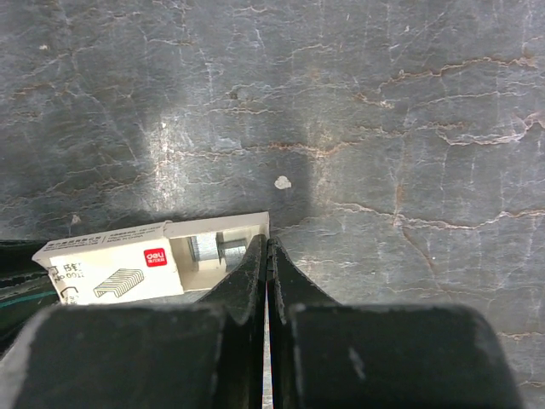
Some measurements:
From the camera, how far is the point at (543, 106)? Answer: The depth is 14.2 cm.
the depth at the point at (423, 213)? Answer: I'd say 15.5 cm.
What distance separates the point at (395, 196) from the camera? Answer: Approximately 15.3 cm.
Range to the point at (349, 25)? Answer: Roughly 13.2 cm.
